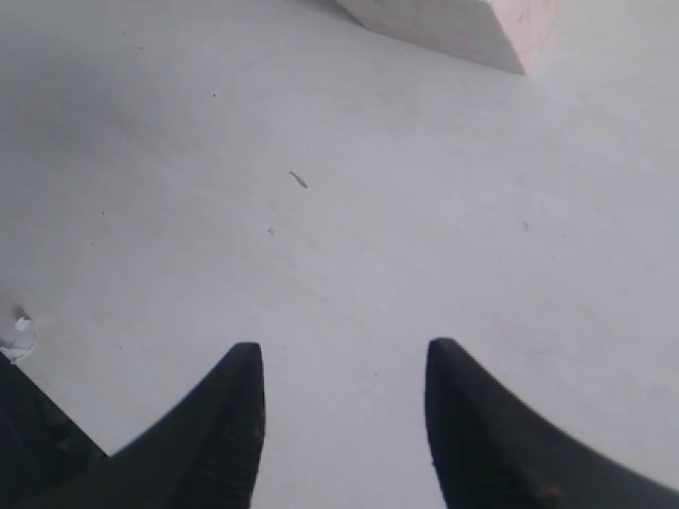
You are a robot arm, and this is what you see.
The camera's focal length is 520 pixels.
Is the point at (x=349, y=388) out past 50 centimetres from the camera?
No.
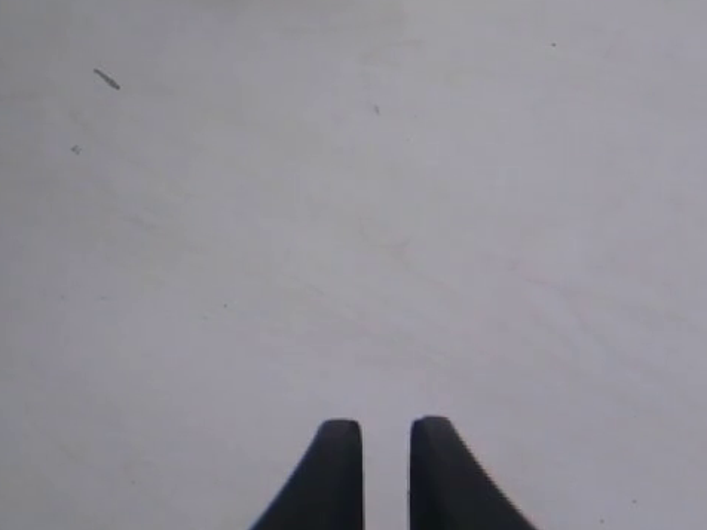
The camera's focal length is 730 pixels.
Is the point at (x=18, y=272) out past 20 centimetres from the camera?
Yes.
